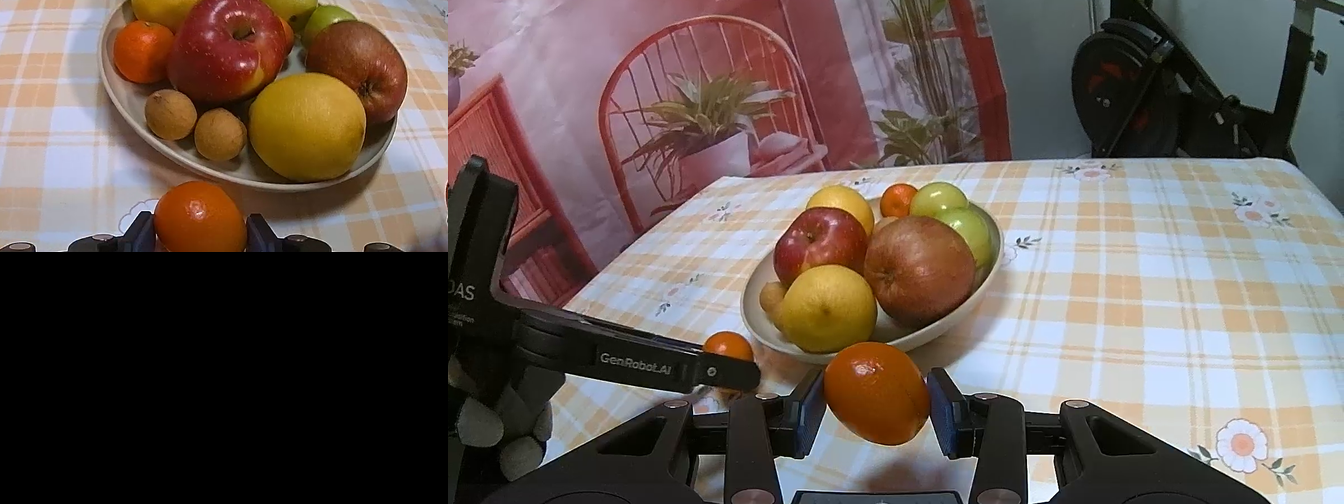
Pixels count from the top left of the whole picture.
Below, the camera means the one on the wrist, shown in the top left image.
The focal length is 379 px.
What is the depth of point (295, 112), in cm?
16.9
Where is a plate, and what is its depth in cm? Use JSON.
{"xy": [125, 87], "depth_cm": 21.7}
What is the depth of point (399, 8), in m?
0.37
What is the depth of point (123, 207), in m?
0.18
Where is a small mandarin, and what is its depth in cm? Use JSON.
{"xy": [141, 50], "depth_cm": 20.9}
